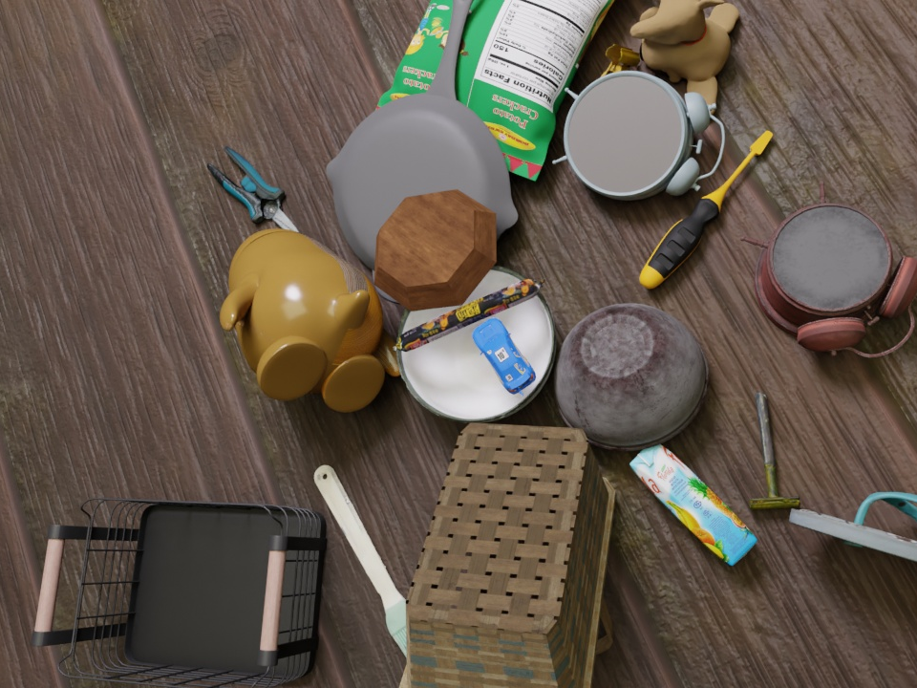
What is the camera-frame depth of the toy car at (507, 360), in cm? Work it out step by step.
Edge pixels: (481, 323), (525, 387)
Real size parallel to the image plane ≈ 6.9 cm
Apparent size = sqrt((525 - 481)^2 + (387 - 323)^2) = 78 px
Focal length ≈ 880 px
Depth = focal length * real size / apparent size = 880 * 6.9 / 78 = 77.8 cm
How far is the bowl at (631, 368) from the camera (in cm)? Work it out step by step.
Edge pixels: (554, 377), (708, 377)
Real size parallel to the image plane ≈ 13.9 cm
Apparent size = 708 - 554 = 154 px
Depth = focal length * real size / apparent size = 880 * 13.9 / 154 = 79.4 cm
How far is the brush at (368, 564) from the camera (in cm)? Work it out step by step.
Edge pixels: (317, 467), (407, 651)
Real size parallel to the image plane ≈ 20.1 cm
Apparent size = sqrt((407 - 317)^2 + (651 - 467)^2) = 205 px
Depth = focal length * real size / apparent size = 880 * 20.1 / 205 = 86.3 cm
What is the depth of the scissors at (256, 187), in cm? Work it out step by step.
Edge pixels: (224, 149), (298, 231)
Real size parallel to the image plane ≈ 12.5 cm
Apparent size = sqrt((298 - 224)^2 + (231 - 149)^2) = 110 px
Depth = focal length * real size / apparent size = 880 * 12.5 / 110 = 100.0 cm
